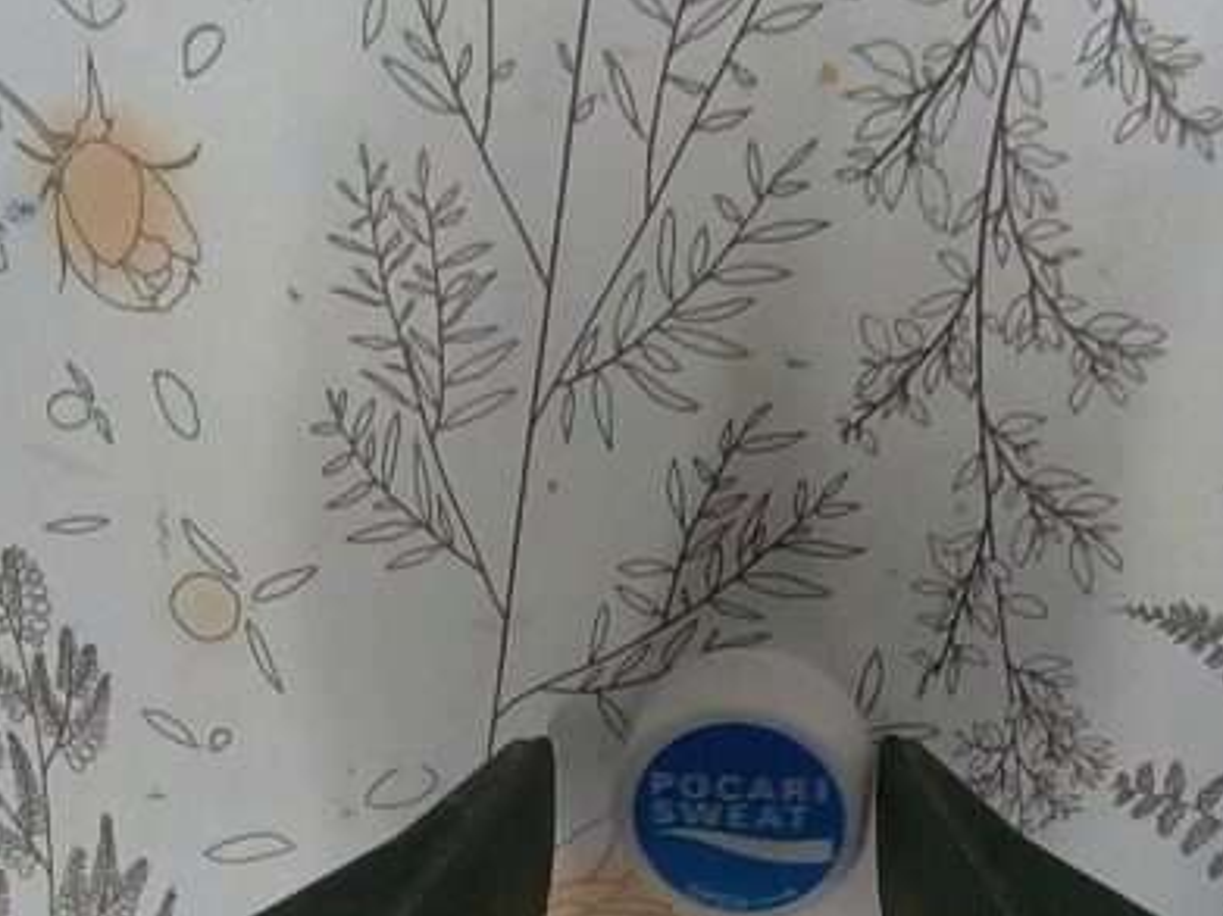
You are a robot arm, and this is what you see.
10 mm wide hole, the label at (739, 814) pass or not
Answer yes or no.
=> no
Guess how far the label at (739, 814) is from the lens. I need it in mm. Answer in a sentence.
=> The depth is 134 mm.
